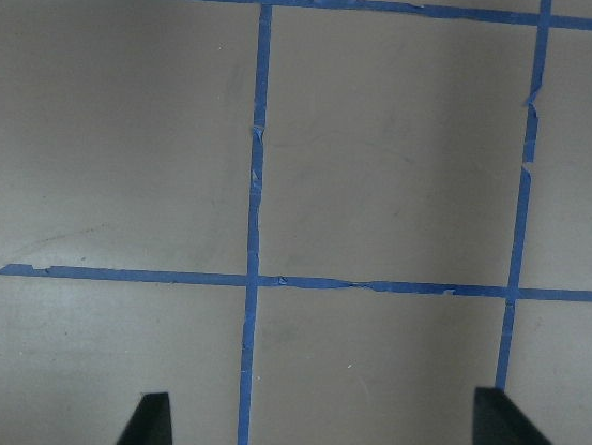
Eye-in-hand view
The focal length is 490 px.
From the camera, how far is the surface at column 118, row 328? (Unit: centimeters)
43.8 cm
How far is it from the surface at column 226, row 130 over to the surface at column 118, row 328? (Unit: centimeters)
20.0 cm
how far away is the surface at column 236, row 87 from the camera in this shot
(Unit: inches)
16.4 in
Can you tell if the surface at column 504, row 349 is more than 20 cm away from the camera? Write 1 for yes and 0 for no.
1
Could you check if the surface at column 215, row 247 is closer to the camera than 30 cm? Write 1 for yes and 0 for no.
0
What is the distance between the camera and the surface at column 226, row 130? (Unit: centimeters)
42.0 cm
